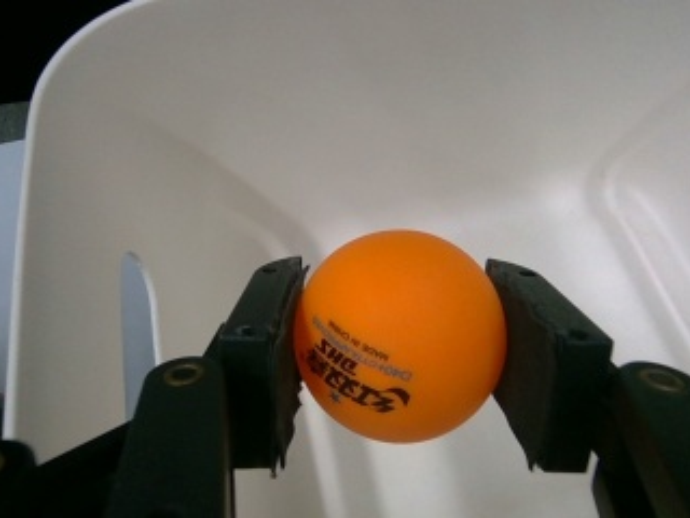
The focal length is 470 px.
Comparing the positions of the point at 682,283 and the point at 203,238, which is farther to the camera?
the point at 682,283

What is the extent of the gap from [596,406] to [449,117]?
0.494 ft

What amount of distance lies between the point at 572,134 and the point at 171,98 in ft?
0.599

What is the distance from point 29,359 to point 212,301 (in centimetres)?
10.4

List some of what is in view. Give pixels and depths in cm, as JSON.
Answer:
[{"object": "orange ping-pong ball", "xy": [393, 333], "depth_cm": 6.2}]

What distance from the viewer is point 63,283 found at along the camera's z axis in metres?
0.100

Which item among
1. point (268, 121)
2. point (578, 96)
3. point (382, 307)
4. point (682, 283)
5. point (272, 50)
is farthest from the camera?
point (682, 283)

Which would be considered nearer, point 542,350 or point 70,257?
point 542,350

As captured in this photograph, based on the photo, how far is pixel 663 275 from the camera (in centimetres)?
23.8

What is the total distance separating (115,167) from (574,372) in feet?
0.416

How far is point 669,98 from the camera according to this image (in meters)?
0.209

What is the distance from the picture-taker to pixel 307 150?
0.189 m

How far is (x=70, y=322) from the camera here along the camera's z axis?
99 millimetres

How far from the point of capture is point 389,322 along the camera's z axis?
0.205 ft

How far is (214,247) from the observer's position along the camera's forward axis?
193 millimetres

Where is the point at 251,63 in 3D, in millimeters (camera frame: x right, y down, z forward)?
(-29, -61, 146)

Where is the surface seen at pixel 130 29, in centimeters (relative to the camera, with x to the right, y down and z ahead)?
(-5.6, -6.0, 12.2)

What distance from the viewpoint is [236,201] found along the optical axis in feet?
0.659
